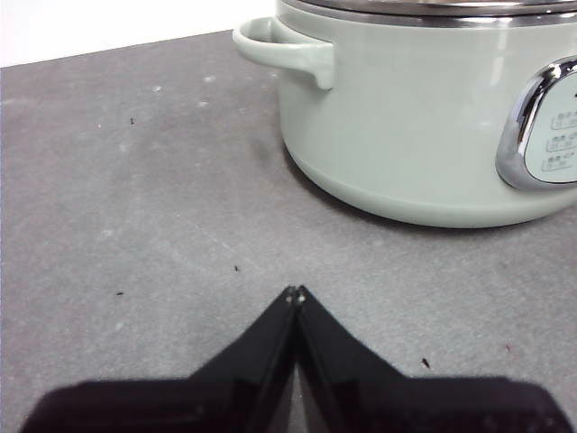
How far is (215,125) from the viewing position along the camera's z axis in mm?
413

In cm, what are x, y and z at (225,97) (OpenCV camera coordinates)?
(-7.8, -13.4, 46.1)

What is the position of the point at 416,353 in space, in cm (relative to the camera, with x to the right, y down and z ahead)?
(6.1, 6.9, 20.7)

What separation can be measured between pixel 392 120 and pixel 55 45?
610mm

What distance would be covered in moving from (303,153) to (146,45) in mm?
471

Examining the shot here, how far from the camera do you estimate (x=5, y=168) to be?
37.9 cm

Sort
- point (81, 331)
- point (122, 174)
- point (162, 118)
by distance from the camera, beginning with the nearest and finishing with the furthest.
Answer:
point (81, 331)
point (122, 174)
point (162, 118)

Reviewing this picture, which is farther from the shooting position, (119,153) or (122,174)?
(119,153)

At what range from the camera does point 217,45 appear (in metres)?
0.599

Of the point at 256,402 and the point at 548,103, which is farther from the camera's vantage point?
the point at 548,103

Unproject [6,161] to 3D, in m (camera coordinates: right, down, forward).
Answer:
(-0.273, -0.052, 0.388)

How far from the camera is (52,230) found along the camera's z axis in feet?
0.999

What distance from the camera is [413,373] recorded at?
0.200m

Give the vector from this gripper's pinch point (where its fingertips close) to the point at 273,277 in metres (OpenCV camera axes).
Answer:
(-0.013, 0.011, 0.121)

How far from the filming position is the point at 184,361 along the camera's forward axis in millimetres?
215

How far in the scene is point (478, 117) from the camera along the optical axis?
0.653 ft

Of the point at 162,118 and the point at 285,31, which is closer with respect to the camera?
the point at 285,31

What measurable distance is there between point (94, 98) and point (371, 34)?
0.403 meters

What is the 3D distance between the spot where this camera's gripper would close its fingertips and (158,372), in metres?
0.118

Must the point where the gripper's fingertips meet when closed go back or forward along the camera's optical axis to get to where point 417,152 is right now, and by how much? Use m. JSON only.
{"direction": "forward", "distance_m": 0.086}

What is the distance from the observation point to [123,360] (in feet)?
0.715

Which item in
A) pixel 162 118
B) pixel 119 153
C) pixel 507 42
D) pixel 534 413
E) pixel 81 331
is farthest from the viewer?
pixel 162 118

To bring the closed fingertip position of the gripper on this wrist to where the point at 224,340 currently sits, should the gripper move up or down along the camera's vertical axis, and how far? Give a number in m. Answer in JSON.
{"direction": "down", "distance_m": 0.040}

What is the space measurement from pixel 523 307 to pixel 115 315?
0.229 m

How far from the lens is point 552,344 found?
0.673 feet

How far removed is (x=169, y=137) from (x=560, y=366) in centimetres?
35.5

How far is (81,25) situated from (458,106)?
2.021ft
